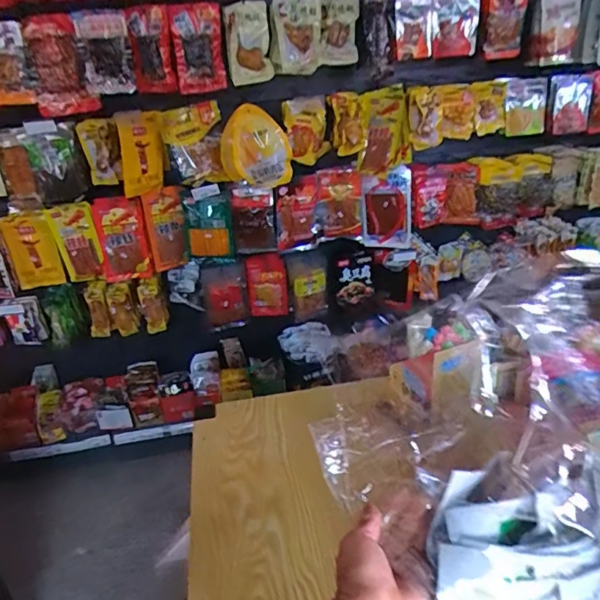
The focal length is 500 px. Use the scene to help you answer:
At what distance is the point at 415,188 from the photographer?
183.2 centimetres

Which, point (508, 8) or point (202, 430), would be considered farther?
point (508, 8)

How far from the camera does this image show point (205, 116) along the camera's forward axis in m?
1.688

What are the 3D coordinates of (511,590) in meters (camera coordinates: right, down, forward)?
(0.171, 0.235, 0.407)

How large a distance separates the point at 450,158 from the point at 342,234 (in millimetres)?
497

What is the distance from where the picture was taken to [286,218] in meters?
1.828

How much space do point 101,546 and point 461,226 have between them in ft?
5.671

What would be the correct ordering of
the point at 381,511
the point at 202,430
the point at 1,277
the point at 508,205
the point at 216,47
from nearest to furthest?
the point at 381,511 → the point at 202,430 → the point at 216,47 → the point at 1,277 → the point at 508,205

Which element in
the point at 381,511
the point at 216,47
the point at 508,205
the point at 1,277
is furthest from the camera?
the point at 508,205

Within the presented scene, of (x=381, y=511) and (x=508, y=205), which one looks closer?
(x=381, y=511)

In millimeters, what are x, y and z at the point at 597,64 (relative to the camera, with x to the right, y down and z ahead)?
(1038, -820, 1756)

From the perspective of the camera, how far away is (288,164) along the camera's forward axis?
69.02 inches

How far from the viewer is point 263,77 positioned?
1.604 metres

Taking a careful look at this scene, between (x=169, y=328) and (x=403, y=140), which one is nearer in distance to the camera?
(x=403, y=140)

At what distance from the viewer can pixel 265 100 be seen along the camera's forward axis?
168.7 centimetres

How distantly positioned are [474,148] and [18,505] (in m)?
2.090

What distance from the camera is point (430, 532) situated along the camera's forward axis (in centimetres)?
45.4

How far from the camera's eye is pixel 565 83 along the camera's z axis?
5.812 feet

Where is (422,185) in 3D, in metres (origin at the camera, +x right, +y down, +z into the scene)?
(0.450, -0.418, 1.843)

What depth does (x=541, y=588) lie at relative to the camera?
16.00 inches

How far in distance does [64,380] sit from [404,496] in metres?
1.914

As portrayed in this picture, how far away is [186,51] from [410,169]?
0.856m

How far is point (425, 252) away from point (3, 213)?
60.78 inches
